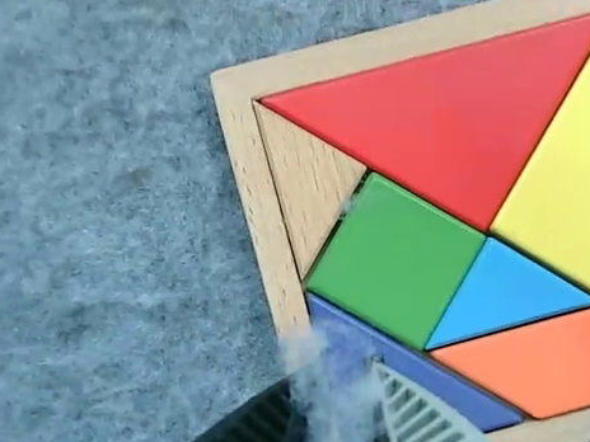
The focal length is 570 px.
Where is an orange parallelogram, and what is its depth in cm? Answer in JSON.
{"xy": [572, 361], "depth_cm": 15.2}
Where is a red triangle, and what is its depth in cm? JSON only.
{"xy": [452, 111], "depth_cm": 15.0}
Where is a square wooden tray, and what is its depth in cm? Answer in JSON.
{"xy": [233, 156], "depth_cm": 14.9}
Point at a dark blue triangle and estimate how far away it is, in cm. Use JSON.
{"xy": [426, 375], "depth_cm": 15.2}
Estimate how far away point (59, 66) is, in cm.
15.5
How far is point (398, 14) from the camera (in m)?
0.159
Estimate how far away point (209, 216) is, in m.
0.157
